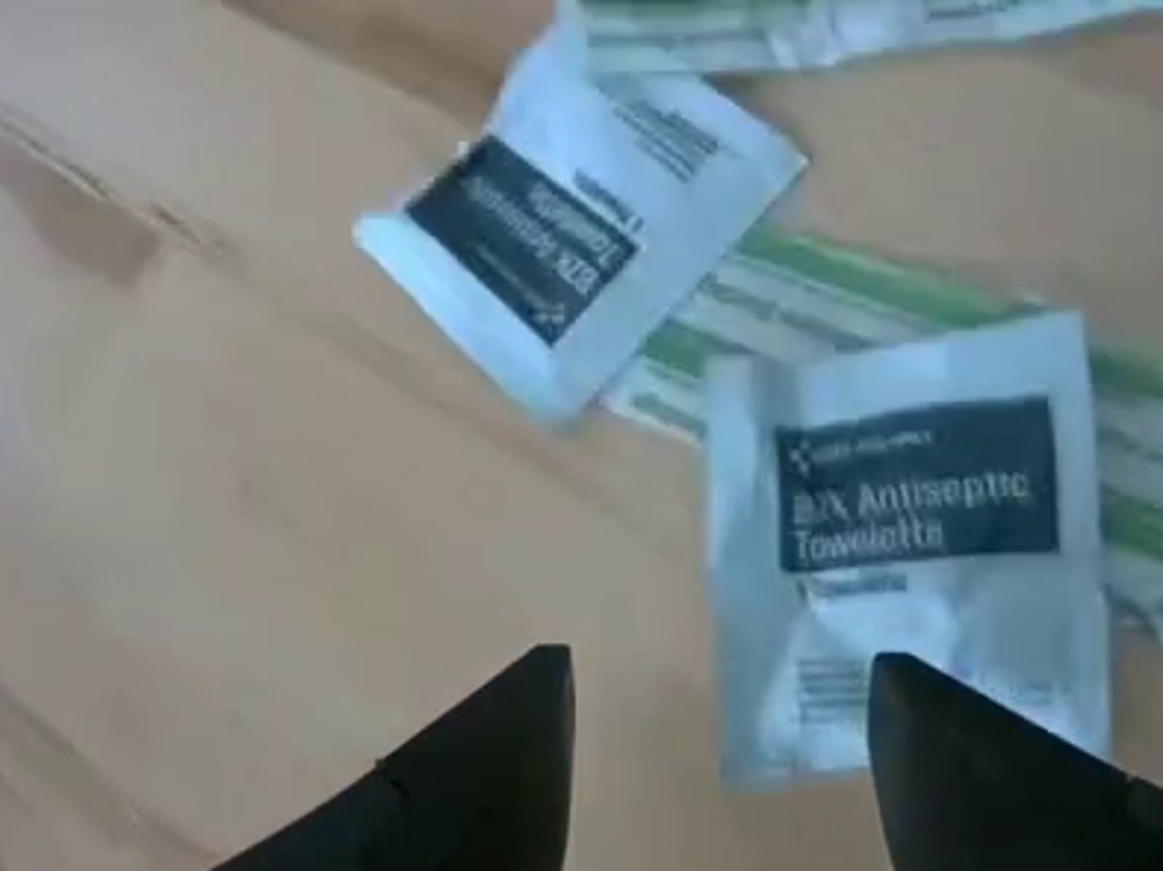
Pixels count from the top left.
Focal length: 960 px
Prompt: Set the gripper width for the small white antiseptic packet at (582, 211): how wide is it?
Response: 5.6 cm

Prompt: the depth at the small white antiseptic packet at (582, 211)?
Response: 15.0 cm

